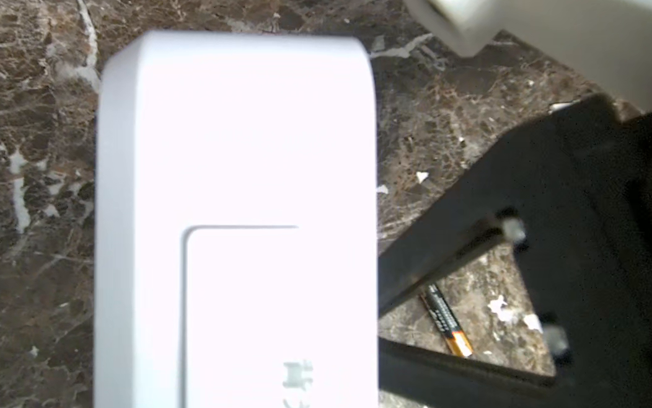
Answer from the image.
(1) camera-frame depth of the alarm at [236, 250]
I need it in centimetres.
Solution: 6.2 centimetres
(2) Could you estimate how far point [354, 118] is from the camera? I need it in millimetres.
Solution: 70 millimetres
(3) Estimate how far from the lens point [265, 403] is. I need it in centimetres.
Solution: 6.2 centimetres
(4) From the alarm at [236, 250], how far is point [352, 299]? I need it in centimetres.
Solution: 2.0 centimetres
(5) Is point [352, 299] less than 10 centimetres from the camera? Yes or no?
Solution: yes
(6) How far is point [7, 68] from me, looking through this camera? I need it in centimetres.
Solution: 18.5 centimetres
